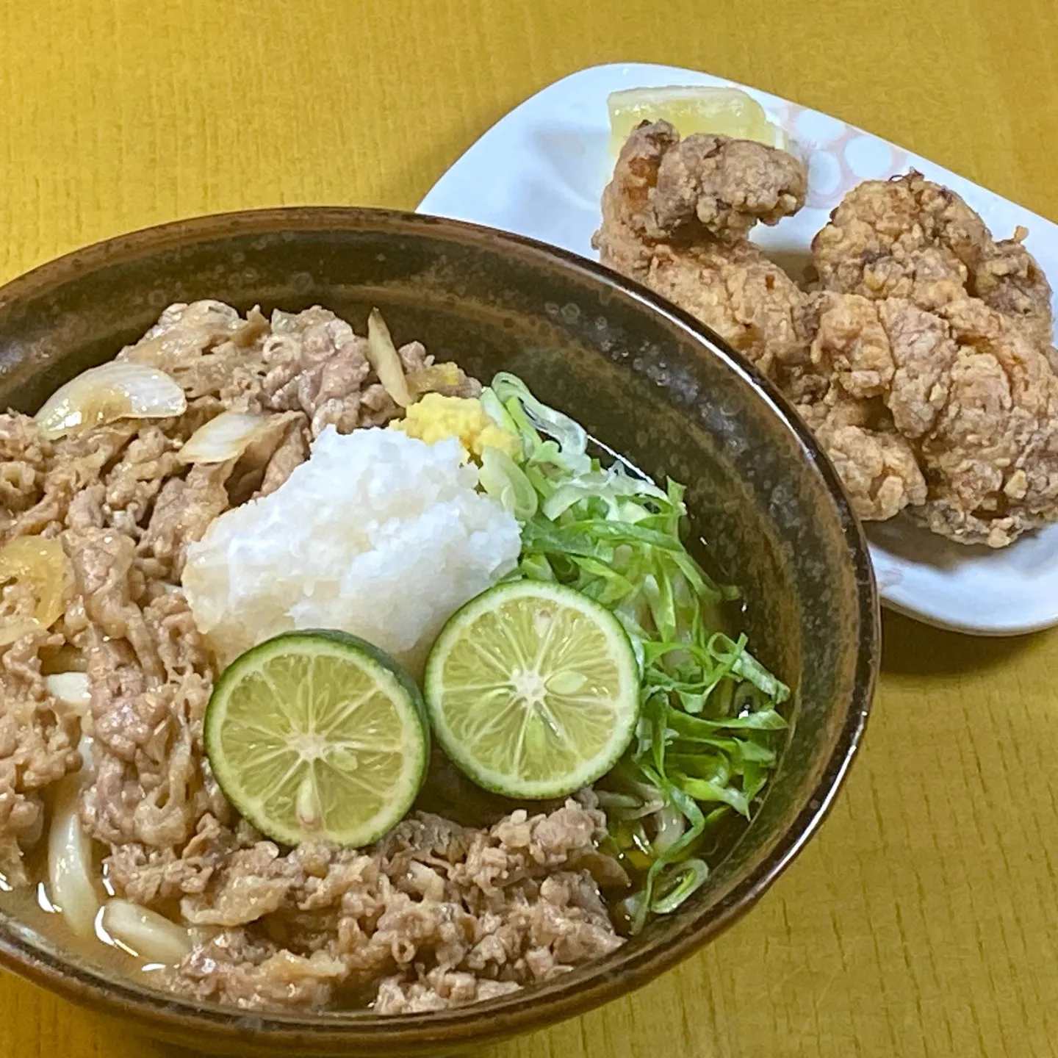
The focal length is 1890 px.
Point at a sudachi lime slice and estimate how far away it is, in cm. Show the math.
Pixel: (317, 738)
Endpoints: (216, 687), (417, 788)
Size in pixels = √((417 - 216)² + (788 - 687)²) = 225 px
Actual size ≈ 3.7 cm
Distance = focal length · actual size / size in pixels = 1890 · 3.7 / 225 = 31.1 cm
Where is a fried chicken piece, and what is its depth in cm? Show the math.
Pixel: (707, 232)
Endpoints: (635, 130), (798, 358)
Size in pixels = √((798 - 635)² + (358 - 130)²) = 280 px
Actual size ≈ 6.3 cm
Distance = focal length · actual size / size in pixels = 1890 · 6.3 / 280 = 42.5 cm
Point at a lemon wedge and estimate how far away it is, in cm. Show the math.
Pixel: (693, 114)
Endpoints: (608, 106), (784, 131)
Size in pixels = √((784 - 608)² + (131 - 106)²) = 178 px
Actual size ≈ 4.4 cm
Distance = focal length · actual size / size in pixels = 1890 · 4.4 / 178 = 46.7 cm
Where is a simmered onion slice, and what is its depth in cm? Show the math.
Pixel: (111, 398)
Endpoints: (37, 413), (179, 386)
Size in pixels = √((179 - 37)² + (413 - 386)²) = 145 px
Actual size ≈ 2.7 cm
Distance = focal length · actual size / size in pixels = 1890 · 2.7 / 145 = 35.2 cm
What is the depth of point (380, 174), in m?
0.469
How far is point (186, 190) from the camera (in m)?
0.455
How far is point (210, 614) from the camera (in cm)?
33.2
